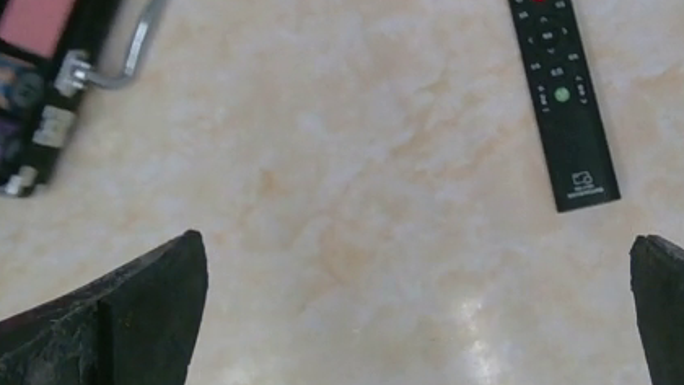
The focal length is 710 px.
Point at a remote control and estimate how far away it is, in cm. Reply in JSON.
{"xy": [543, 10], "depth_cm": 46.1}
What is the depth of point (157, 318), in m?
0.121
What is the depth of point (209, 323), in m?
0.491
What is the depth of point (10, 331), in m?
0.092
